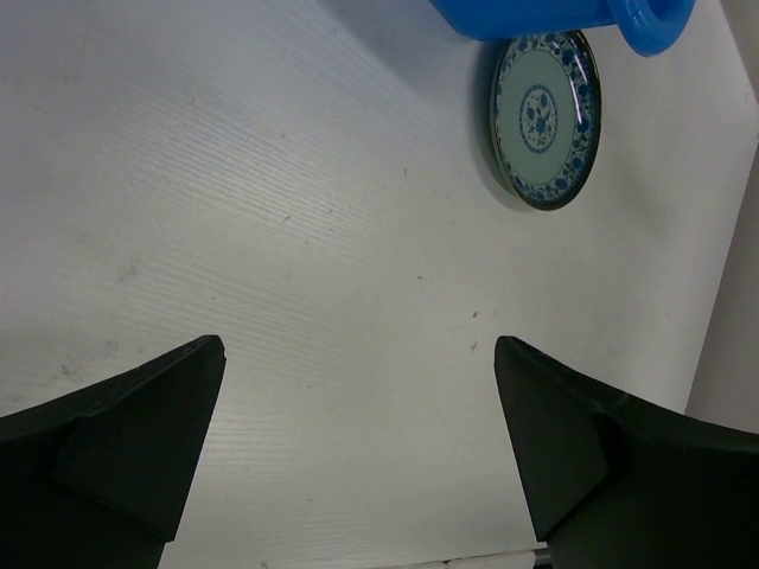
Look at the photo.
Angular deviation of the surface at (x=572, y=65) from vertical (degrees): 72
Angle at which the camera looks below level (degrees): 51
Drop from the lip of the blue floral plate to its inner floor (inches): 0.4
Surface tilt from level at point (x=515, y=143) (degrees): 4
